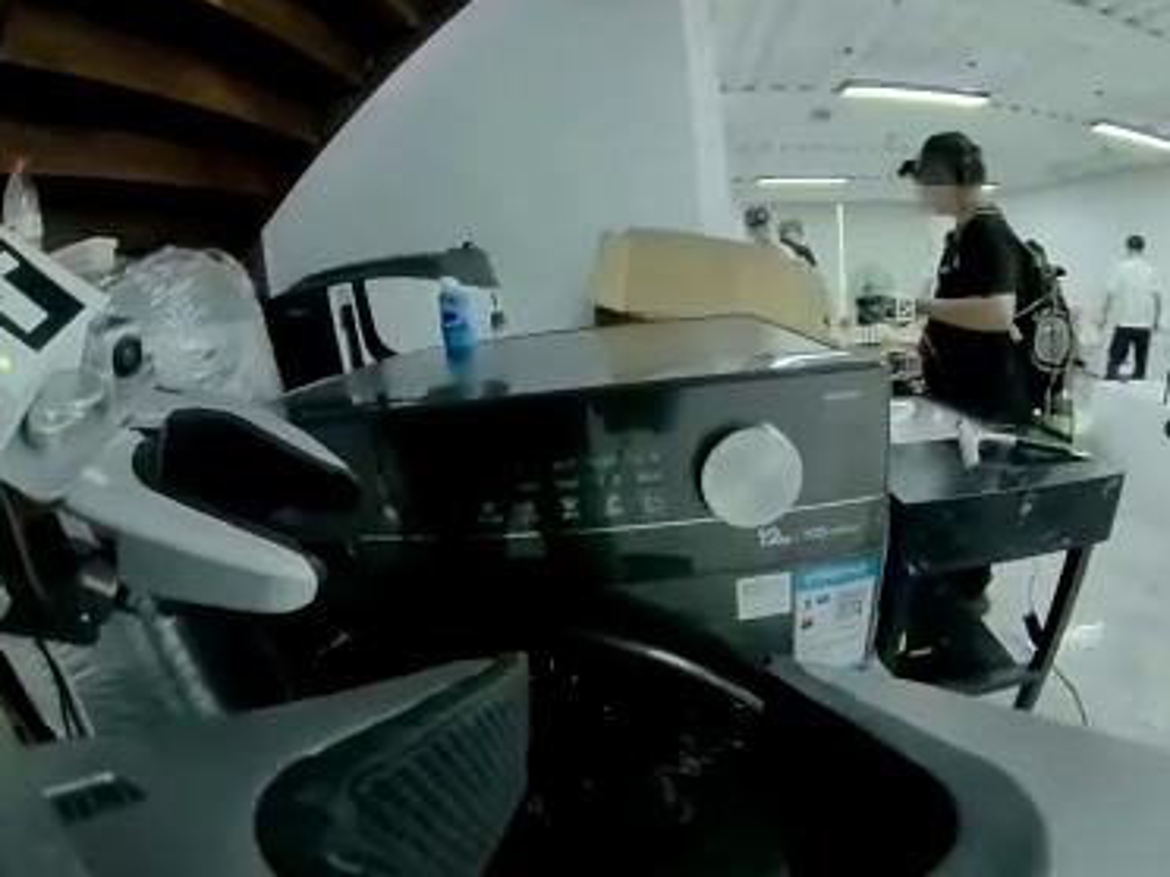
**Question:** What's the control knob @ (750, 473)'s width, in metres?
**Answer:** Roughly 0.06 m.

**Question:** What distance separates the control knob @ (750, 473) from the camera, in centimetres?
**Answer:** Roughly 29 cm.

